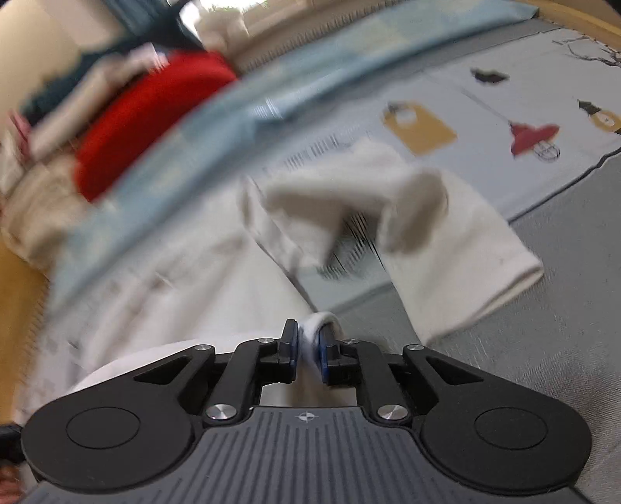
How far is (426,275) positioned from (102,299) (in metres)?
0.65

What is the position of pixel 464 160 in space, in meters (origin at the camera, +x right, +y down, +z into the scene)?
(0.161, -0.103, 0.256)

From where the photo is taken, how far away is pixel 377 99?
39.8cm

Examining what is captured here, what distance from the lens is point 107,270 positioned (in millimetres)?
608

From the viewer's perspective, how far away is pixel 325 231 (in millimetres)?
268

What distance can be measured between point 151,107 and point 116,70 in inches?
10.16

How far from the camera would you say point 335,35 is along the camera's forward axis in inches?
23.04

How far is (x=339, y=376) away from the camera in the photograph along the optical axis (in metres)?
0.09

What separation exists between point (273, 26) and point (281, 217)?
1063 mm

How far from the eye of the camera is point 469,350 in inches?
6.73

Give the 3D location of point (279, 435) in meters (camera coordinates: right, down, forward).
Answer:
(-0.006, 0.035, 0.051)

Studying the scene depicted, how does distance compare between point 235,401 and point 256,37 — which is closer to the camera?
point 235,401

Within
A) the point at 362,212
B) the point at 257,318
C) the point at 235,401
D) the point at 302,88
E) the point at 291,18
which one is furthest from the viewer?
the point at 291,18

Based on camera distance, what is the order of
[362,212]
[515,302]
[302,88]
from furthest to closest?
[302,88] → [362,212] → [515,302]

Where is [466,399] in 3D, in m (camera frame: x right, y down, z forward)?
(0.038, 0.033, 0.057)

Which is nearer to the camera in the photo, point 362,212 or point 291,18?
point 362,212

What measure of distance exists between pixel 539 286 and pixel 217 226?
1.320 ft

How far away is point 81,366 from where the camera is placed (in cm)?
45.0

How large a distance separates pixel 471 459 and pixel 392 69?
570mm

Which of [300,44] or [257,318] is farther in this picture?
[300,44]

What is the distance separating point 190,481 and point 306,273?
249mm

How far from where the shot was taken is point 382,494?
0.114ft

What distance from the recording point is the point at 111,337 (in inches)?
15.33
